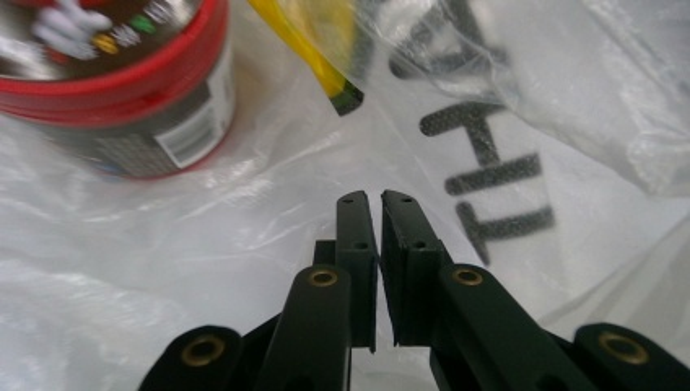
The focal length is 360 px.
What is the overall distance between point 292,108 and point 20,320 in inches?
4.67

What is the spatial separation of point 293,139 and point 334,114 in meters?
0.021

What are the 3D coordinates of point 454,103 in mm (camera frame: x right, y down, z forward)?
(55, -46, 176)

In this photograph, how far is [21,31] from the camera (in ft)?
0.208

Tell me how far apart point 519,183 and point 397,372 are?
0.359ft

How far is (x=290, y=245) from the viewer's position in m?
0.140

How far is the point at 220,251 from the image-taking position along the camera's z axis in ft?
0.434

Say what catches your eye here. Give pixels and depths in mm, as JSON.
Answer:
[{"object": "container", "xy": [122, 90], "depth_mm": 71}]

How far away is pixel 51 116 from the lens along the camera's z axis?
0.236ft

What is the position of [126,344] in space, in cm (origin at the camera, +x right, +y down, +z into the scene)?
(-7.5, 5.1, 12.1)

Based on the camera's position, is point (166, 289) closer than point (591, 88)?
Yes

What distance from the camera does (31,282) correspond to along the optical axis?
0.116 m

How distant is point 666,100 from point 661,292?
116 millimetres

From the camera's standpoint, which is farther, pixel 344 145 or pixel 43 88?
pixel 344 145

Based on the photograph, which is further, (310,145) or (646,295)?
(646,295)

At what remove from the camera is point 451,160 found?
170 millimetres

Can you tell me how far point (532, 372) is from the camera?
0.046m

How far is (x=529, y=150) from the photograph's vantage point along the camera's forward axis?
0.184 metres
